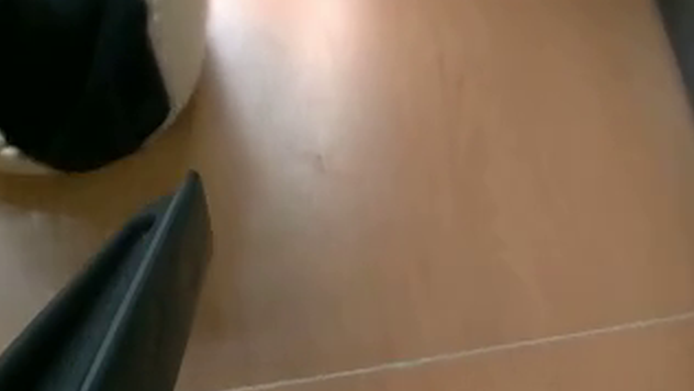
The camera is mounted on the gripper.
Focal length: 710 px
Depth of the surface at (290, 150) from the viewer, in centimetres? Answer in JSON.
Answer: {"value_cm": 78.9}
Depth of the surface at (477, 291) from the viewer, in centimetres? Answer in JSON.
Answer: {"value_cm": 74.2}
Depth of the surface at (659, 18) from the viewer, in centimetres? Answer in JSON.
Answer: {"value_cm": 90.3}
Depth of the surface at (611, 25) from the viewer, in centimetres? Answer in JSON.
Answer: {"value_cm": 89.4}
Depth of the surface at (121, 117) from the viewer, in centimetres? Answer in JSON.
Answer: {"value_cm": 48.8}
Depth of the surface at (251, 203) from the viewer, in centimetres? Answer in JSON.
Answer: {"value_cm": 76.0}
